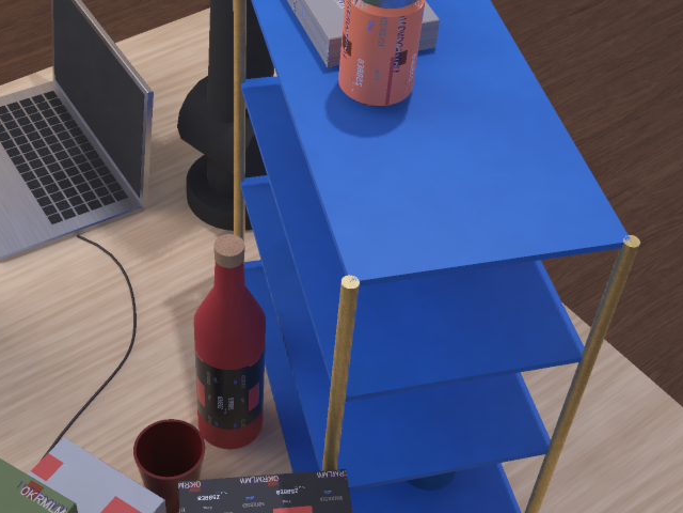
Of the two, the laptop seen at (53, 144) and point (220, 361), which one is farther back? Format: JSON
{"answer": "laptop seen at (53, 144)"}
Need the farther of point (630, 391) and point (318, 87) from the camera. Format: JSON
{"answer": "point (630, 391)"}
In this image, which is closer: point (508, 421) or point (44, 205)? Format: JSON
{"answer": "point (508, 421)"}
